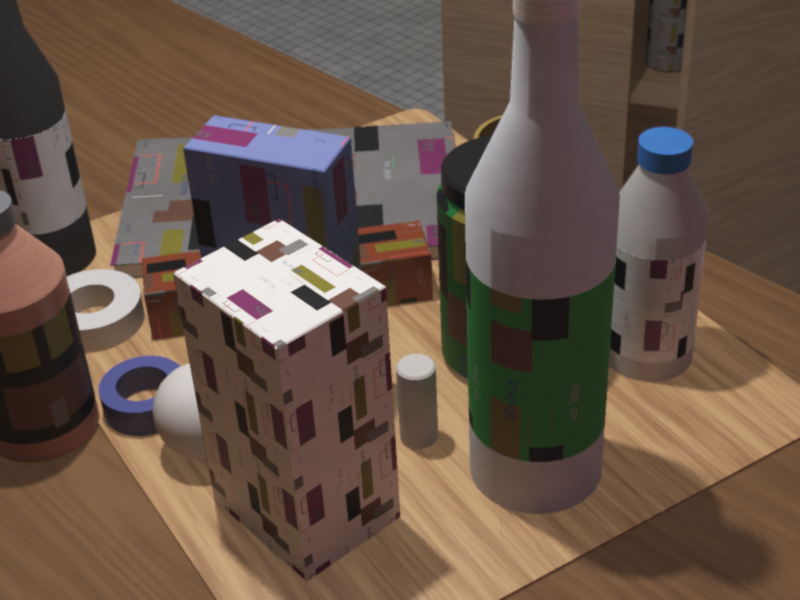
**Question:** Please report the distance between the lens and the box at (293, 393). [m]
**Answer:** Maybe 0.639m.

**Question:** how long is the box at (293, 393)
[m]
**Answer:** About 0.185m.

